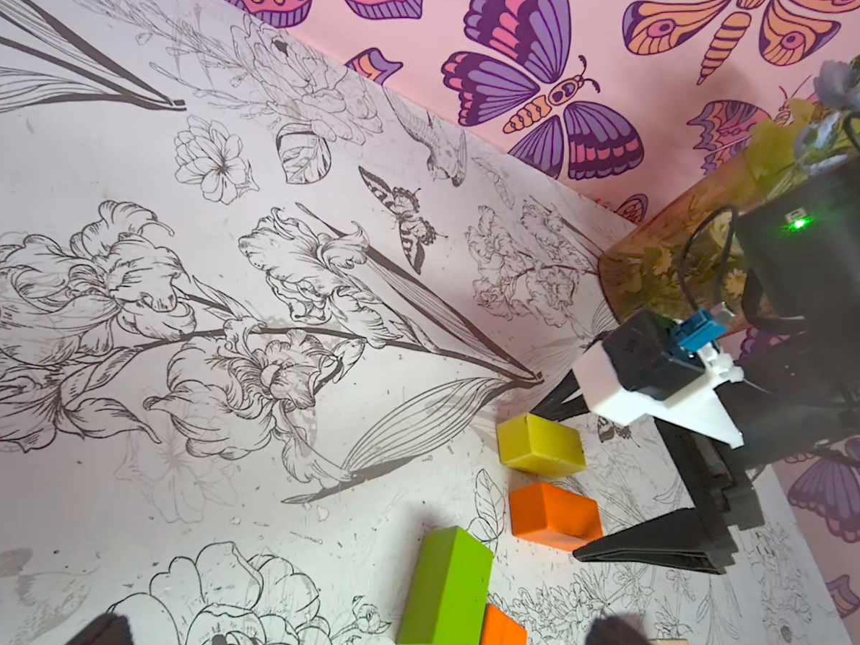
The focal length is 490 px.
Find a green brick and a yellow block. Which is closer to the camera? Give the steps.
Green brick: pixel (445, 609), depth ~ 24.4 cm
Yellow block: pixel (541, 447), depth ~ 34.1 cm
Compare the depths: 24.4 < 34.1
Closer: green brick
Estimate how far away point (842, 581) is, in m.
0.624
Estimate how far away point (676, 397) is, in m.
0.234
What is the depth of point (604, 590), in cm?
36.4
